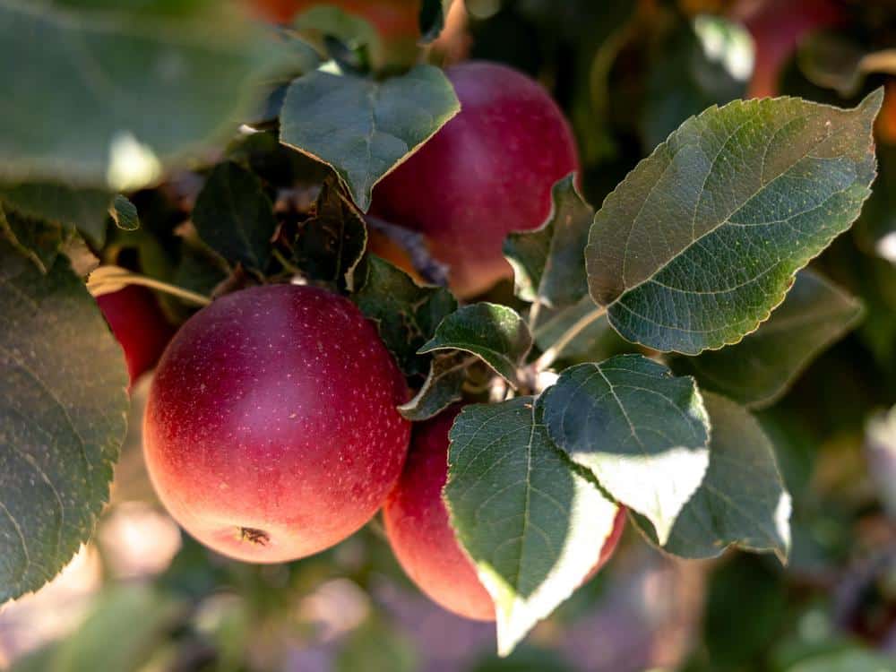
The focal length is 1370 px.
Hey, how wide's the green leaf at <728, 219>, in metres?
The green leaf at <728, 219>: about 0.050 metres.
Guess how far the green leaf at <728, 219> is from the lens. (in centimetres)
That's 35.7 centimetres.
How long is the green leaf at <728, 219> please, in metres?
Roughly 0.090 metres at its longest.
